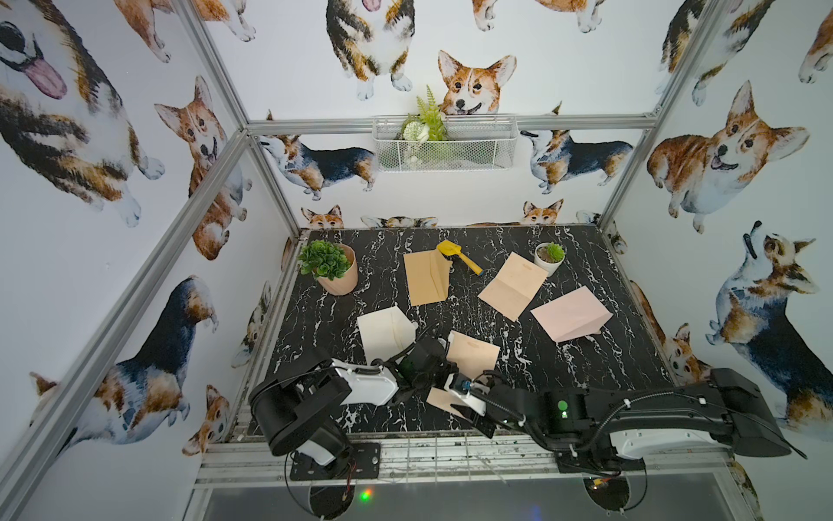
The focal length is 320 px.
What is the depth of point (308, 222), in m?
1.251
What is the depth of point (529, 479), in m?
0.733
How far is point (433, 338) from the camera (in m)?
0.802
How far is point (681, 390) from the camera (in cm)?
47.8
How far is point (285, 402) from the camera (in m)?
0.458
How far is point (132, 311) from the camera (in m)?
0.545
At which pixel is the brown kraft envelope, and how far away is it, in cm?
(428, 272), 110.5 cm
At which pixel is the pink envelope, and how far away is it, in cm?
(579, 313), 101.2 cm
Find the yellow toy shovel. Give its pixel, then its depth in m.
(450, 248), 1.151 m
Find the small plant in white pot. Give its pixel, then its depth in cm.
(550, 255), 102.7 cm
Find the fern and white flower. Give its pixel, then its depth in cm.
(422, 127), 83.4 cm
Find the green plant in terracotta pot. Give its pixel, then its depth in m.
(335, 265), 0.929 m
